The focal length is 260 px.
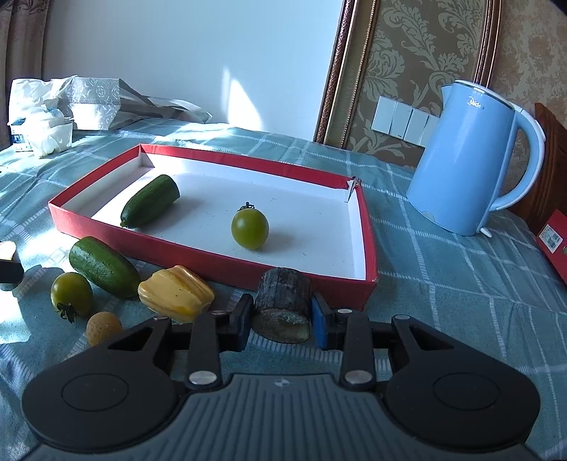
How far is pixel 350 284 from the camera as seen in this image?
18.1cm

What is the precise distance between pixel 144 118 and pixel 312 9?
0.51 metres

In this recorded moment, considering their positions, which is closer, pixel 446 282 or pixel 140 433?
pixel 140 433

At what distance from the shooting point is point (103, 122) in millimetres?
437

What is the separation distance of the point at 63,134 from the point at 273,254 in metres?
0.47

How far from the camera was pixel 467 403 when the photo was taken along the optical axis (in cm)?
3.9

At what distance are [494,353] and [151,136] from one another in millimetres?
614

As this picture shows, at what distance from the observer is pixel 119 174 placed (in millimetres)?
302

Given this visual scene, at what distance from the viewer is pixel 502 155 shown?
28.0cm

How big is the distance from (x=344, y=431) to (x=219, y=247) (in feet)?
0.69

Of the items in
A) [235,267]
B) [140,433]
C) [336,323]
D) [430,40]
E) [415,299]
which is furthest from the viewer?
[430,40]

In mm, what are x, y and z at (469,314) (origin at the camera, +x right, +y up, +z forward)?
(196, -81, 216)

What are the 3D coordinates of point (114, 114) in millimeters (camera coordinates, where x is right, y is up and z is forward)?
(-353, 257, 440)

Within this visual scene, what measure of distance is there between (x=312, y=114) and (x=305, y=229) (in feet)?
1.62

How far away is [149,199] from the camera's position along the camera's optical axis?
23.3 cm

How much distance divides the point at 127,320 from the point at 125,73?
89.7 centimetres

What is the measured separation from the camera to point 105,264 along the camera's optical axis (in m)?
0.16

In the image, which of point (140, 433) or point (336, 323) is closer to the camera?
point (140, 433)

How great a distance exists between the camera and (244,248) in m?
0.24

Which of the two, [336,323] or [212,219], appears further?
[212,219]

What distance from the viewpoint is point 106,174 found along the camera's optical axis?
27.6 centimetres

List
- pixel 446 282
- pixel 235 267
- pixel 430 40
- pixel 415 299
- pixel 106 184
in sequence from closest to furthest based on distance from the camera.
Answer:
pixel 235 267 → pixel 415 299 → pixel 446 282 → pixel 106 184 → pixel 430 40

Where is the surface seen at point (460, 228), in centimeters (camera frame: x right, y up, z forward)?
(28.2, 1.1, 34.9)
